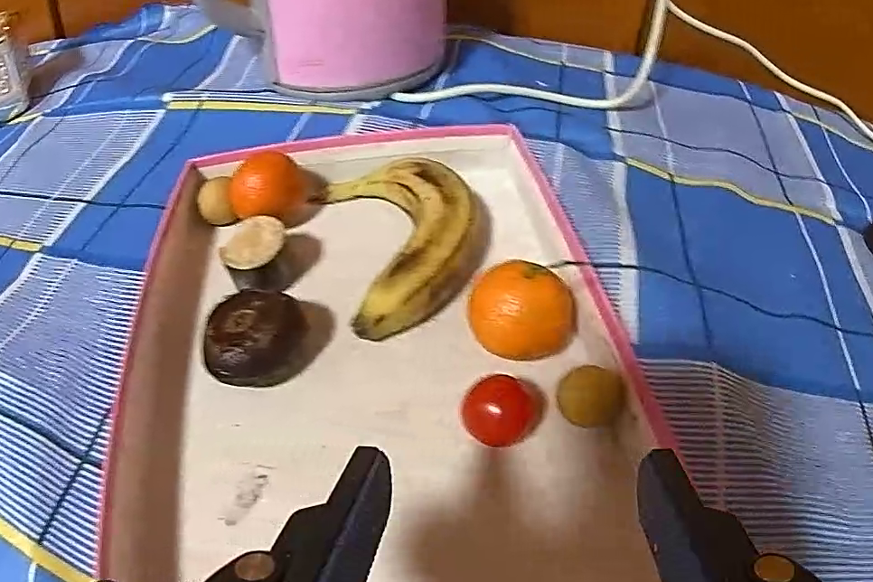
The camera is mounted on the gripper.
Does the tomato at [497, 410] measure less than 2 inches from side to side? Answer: Yep.
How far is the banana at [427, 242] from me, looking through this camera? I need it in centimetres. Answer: About 23.1 centimetres.
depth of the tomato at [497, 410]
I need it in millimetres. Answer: About 185 millimetres.
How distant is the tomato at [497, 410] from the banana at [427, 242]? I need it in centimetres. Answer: About 8.3 centimetres.
